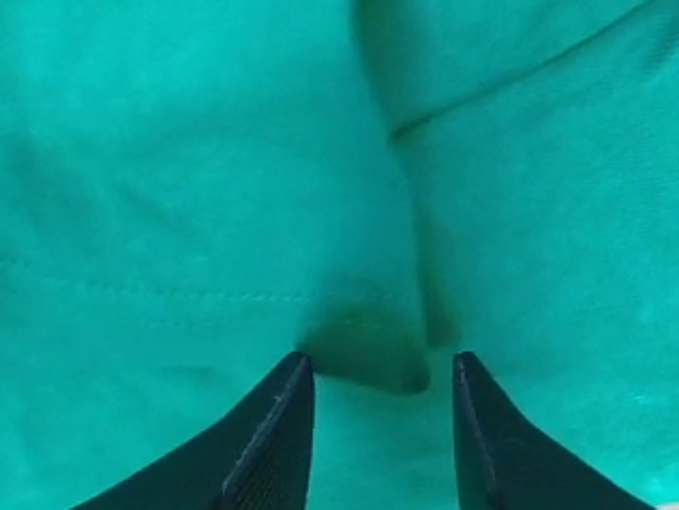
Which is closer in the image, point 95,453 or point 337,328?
point 337,328

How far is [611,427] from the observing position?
15.4 centimetres

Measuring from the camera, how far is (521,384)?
152 mm

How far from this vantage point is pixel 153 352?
6.20 inches

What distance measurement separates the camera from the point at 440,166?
0.13 meters

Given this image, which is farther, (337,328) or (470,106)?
(337,328)

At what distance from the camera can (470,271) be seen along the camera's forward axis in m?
0.14

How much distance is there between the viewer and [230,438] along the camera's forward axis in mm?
106

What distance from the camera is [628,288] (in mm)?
138

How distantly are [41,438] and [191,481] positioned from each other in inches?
3.67

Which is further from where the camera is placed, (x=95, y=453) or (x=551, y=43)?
(x=95, y=453)

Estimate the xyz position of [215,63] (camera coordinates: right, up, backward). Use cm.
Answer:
(-1.8, 2.9, -12.8)

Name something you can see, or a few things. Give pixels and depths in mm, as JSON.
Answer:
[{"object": "green cloth", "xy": [43, 65], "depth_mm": 134}]

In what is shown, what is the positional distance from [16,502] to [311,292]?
88 millimetres

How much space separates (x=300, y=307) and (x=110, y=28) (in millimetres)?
54

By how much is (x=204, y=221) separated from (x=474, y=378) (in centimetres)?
5.1

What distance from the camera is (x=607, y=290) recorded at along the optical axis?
0.14 m

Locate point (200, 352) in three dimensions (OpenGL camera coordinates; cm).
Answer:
(-2.5, -1.8, -15.6)
